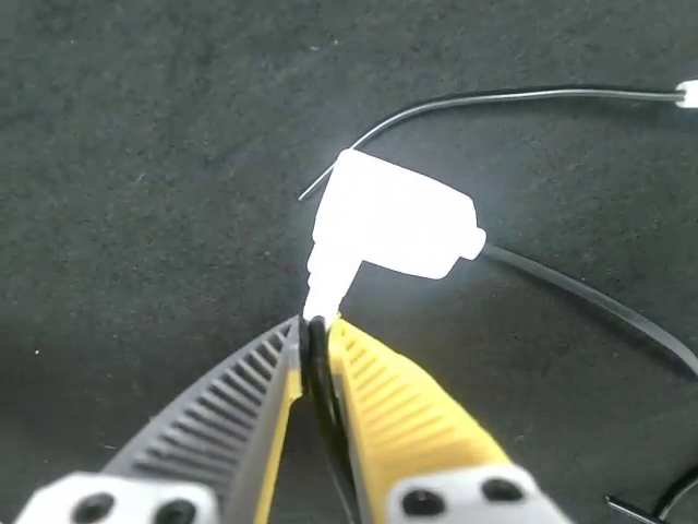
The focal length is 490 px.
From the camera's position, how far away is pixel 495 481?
7.6 cm

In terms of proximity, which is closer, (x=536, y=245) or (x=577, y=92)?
(x=577, y=92)

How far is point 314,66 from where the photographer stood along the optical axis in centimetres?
15.9

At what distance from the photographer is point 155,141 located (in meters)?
0.17

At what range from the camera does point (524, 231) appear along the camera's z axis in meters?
0.19

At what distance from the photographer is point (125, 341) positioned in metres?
0.21

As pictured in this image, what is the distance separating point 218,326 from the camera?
20.4cm

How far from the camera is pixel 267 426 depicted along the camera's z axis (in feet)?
0.31

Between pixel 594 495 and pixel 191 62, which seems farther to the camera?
pixel 594 495

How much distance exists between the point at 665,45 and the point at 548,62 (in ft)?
0.12

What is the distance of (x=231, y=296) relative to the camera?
197 mm

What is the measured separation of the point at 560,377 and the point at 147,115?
0.20 m

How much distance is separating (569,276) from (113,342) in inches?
7.32

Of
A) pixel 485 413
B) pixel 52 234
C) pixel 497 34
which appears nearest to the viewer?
pixel 497 34

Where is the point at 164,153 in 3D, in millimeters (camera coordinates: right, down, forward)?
(-60, -35, 171)

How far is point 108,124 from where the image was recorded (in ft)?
0.55

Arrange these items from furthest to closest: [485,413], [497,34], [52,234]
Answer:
1. [485,413]
2. [52,234]
3. [497,34]

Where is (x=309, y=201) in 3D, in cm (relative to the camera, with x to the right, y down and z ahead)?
(-1.0, -2.0, 18.0)

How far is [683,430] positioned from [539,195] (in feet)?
0.50

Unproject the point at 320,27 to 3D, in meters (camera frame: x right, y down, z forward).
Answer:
(-0.005, -0.070, 0.154)

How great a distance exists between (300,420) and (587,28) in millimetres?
186

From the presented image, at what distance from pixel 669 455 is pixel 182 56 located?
282mm
